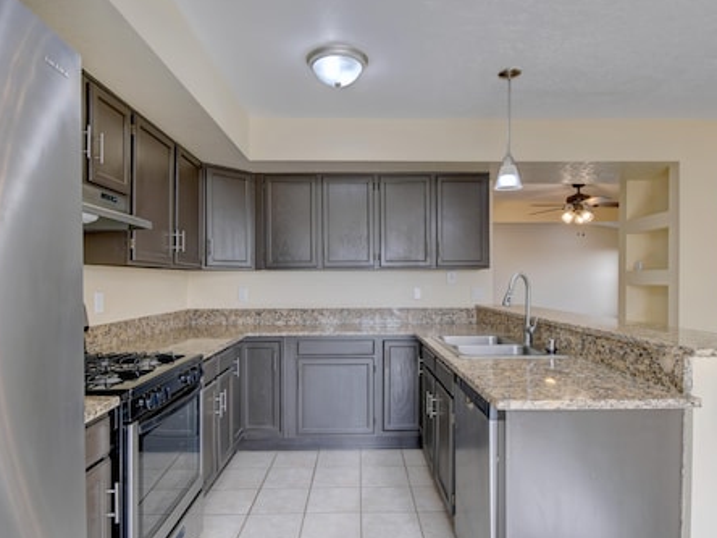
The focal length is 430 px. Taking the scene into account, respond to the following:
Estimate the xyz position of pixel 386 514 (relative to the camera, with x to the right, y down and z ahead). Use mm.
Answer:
(160, 1365, 2321)

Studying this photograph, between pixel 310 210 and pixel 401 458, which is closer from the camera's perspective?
pixel 401 458

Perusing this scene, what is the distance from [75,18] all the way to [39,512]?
1557 mm

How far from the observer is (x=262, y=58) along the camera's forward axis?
2439mm

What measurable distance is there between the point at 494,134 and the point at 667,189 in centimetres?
158

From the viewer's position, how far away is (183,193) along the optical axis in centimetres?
299

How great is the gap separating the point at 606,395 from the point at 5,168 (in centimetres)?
171

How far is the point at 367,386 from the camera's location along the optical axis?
325 centimetres

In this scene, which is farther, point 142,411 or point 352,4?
point 352,4

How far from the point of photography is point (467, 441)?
1796 mm

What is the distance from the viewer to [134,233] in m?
2.32

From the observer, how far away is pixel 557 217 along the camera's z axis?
783 cm

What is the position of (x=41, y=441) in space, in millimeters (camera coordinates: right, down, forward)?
(-632, 347, 857)

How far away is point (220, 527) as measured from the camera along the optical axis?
224 centimetres

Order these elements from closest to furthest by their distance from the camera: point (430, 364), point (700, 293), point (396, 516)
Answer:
point (396, 516) → point (430, 364) → point (700, 293)

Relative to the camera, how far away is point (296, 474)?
2847mm

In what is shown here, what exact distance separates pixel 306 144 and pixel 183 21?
51.6 inches

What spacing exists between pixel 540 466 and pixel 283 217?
110 inches

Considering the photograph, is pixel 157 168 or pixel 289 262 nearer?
pixel 157 168

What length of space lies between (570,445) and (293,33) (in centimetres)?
220

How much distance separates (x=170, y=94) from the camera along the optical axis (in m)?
2.14

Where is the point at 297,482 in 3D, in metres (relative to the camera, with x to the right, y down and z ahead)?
(-0.39, 1.38, 2.73)

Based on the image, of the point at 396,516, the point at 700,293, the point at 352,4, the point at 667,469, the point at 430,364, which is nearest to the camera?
the point at 667,469
